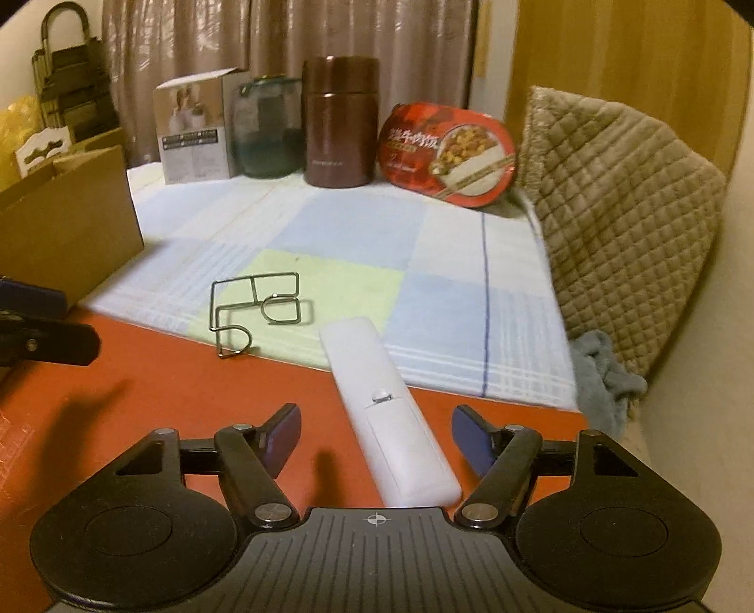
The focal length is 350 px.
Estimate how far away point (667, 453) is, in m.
0.53
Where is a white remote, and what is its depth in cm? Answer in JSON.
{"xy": [388, 426], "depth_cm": 18.0}
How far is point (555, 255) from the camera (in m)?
0.50
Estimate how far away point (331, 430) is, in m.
0.20
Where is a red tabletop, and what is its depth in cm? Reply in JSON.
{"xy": [179, 401], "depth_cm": 20.1}
